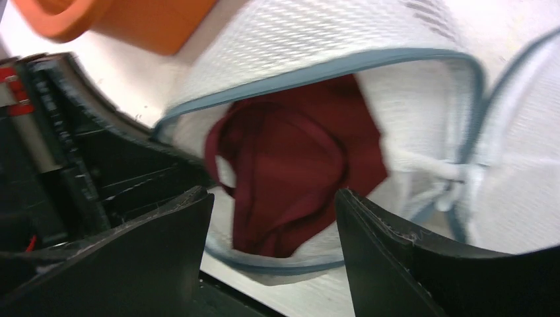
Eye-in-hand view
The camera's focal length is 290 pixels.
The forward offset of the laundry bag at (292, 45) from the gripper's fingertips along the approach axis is 37 mm.
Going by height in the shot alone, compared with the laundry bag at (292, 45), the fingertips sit lower.
